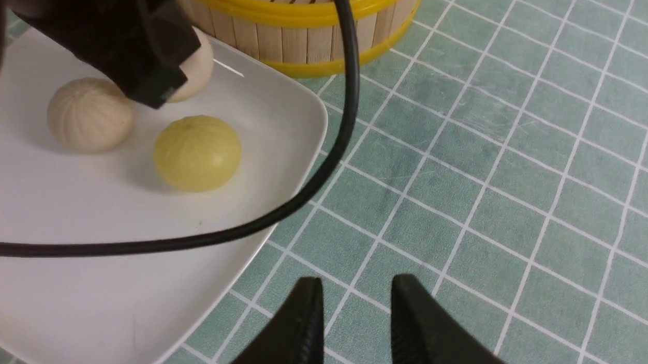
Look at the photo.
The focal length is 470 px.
Operator: Between the point at (x=627, y=329) and the point at (x=117, y=69), what's closest to the camera?
Robot: the point at (x=117, y=69)
Operator: Please determine how far apart the point at (x=464, y=106) and the point at (x=49, y=318) are.
Robot: around 31.4 cm
Operator: Given 20 cm, is the point at (x=49, y=318) nearer the camera than that?
Robot: no
Operator: distance camera the point at (x=133, y=140)
Robot: around 33.0 cm
Operator: Which is nearer to the camera, would you say: the point at (x=406, y=294) or the point at (x=29, y=105)?
Robot: the point at (x=406, y=294)
Operator: 10 cm: is the point at (x=464, y=106) farther than that from the camera?
Robot: yes
Operator: dist the point at (x=29, y=105) to the point at (x=117, y=69)?
Robot: around 16.6 cm
